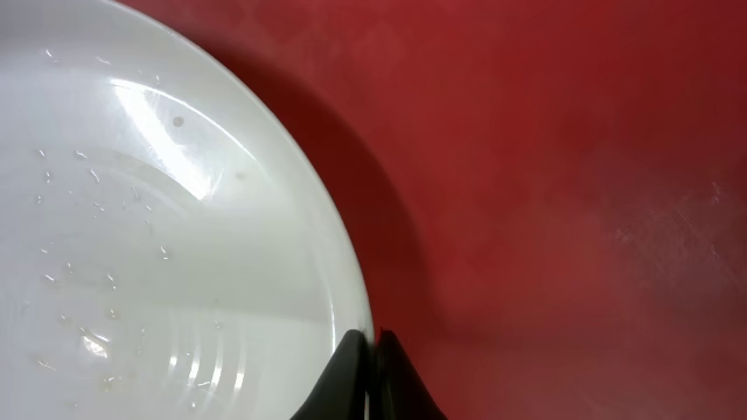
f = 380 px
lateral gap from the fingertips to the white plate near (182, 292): left by 55 millimetres
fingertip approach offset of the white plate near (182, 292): 19 millimetres
